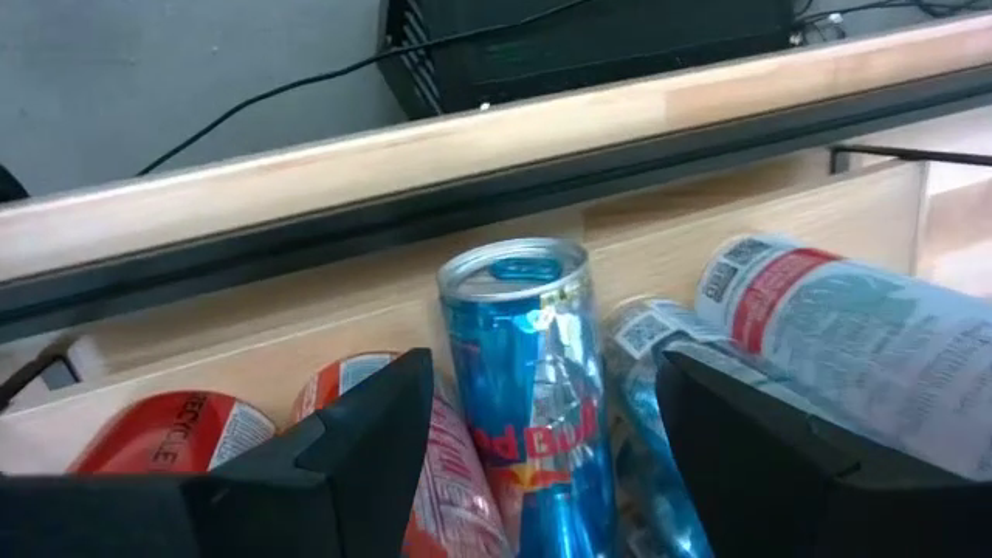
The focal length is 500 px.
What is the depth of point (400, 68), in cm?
58.1
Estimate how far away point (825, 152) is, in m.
0.263
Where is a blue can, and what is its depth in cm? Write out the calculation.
Position in the image: (520, 386)
Edge pixels: (464, 410), (601, 393)
Apparent span = sqrt((601 - 464)**2 + (410 - 393)**2) = 138 px
Physical span ~ 4.7 cm
Distance from the camera = focal length * physical span / apparent span = 500 * 4.7 / 138 = 17.0 cm
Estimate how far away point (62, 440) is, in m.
0.175
